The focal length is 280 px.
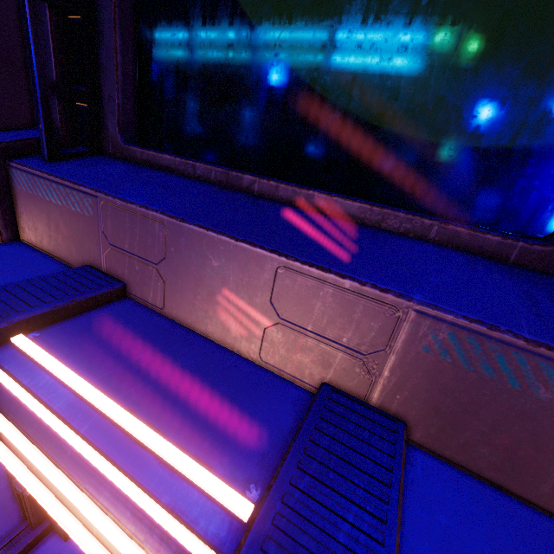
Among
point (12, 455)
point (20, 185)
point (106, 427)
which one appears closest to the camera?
point (106, 427)

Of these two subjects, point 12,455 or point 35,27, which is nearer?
point 12,455

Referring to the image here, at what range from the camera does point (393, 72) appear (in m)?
1.49

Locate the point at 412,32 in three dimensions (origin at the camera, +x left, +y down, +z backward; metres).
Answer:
(-0.69, -1.24, -1.41)

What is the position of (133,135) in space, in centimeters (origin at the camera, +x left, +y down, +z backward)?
(123, -121, -238)

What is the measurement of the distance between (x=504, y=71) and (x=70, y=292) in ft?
8.43

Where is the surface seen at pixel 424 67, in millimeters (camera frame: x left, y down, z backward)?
(-758, -1074, -1423)

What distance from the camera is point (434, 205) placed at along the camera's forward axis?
1.57m

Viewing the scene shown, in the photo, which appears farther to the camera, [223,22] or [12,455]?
[223,22]

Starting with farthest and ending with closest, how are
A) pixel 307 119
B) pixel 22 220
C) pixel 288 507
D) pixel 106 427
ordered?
pixel 22 220 > pixel 307 119 > pixel 106 427 > pixel 288 507

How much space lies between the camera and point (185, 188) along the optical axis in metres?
1.88

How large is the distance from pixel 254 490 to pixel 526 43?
2.17 m

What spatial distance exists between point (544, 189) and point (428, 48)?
0.91m

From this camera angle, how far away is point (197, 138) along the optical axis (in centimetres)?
215

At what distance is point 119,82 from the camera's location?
2.15m

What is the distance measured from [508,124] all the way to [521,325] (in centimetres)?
100

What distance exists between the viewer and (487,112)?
4.47ft

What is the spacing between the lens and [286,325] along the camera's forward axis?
1393mm

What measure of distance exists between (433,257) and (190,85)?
205cm

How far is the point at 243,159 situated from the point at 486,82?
1.43m

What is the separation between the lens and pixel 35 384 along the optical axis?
3.97 feet

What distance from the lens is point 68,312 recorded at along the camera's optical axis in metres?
1.60

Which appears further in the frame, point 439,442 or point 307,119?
point 307,119
